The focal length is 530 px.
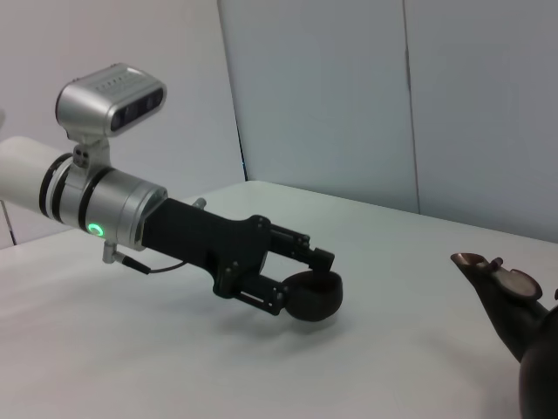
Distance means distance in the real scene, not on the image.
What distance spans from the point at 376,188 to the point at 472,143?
0.17 meters

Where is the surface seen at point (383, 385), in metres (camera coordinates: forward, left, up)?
(0.351, -0.065, -0.115)

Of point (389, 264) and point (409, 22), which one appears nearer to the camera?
point (389, 264)

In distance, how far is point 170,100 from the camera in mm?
888

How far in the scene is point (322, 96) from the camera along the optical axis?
2.559 feet

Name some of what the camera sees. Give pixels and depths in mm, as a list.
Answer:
- cup (313, 296): 409 mm

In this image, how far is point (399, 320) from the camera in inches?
16.83

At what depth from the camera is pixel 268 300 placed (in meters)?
0.39

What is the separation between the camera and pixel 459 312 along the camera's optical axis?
0.43 meters

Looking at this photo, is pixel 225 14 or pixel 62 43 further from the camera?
pixel 225 14

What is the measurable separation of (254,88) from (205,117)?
0.334ft

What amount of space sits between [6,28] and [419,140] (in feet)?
1.90

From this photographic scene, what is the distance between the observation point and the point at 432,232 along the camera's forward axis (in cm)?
60.1

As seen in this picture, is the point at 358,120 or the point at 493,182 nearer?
the point at 493,182

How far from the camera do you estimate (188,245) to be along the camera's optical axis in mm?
402

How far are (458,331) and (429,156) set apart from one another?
1.012ft

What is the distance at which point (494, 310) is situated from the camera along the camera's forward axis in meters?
0.30

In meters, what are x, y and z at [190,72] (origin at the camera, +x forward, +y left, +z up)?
(0.901, 0.161, 0.236)
